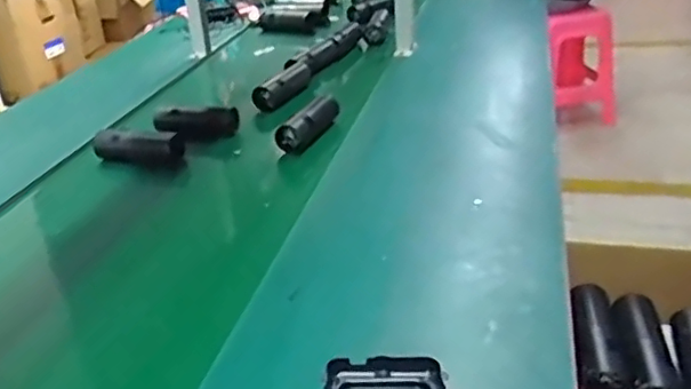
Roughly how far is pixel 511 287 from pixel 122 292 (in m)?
0.809

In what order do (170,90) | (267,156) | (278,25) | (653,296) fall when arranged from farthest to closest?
1. (278,25)
2. (170,90)
3. (267,156)
4. (653,296)

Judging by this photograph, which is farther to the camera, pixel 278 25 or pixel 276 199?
pixel 278 25

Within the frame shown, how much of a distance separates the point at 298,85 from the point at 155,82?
0.660 metres

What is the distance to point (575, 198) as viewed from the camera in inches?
90.89

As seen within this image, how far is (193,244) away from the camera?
1256 millimetres

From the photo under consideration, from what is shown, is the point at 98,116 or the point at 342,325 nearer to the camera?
the point at 342,325

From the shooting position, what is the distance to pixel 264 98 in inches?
55.99

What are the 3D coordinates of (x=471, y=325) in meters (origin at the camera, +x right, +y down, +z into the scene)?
(0.129, 0.137, 0.707)

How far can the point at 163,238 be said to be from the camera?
4.126ft

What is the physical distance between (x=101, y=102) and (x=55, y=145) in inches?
7.76

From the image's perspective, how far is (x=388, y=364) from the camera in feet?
2.112

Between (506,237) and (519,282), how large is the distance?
0.343ft

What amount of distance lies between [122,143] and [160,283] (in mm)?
291

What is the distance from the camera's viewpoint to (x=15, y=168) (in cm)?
190.0

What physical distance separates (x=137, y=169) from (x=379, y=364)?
739 millimetres

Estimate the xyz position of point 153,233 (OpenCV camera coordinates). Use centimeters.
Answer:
(-37.9, 7.8, 125.4)

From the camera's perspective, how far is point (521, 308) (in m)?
0.766

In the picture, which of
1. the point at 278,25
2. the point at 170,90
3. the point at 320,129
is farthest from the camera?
the point at 278,25

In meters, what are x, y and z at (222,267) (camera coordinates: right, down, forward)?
(-0.244, 0.142, 1.267)

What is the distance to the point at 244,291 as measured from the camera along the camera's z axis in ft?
4.167

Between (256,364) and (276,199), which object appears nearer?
(256,364)

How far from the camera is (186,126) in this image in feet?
3.960
